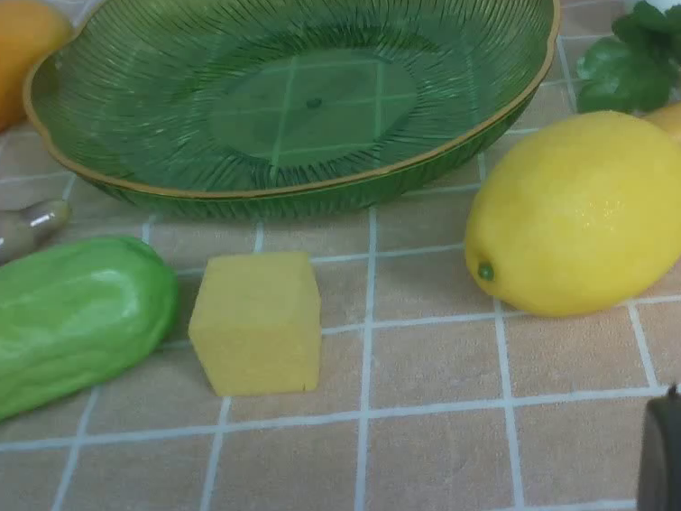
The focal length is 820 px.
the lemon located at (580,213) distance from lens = 24.4 cm
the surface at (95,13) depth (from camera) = 44.6 cm
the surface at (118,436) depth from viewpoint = 28.8 cm
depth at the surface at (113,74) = 44.0 cm
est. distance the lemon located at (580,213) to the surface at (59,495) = 18.8 cm
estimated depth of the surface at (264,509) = 25.6 cm
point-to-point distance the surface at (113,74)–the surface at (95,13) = 3.5 cm
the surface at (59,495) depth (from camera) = 27.5 cm
